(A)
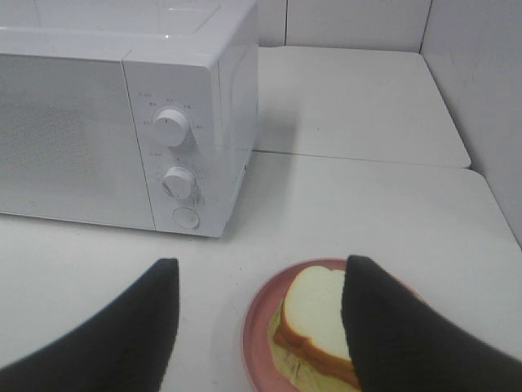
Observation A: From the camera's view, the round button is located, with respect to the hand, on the left.
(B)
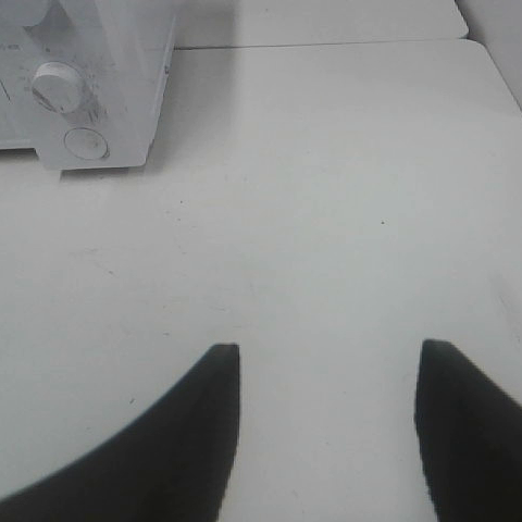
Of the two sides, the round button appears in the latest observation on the left.
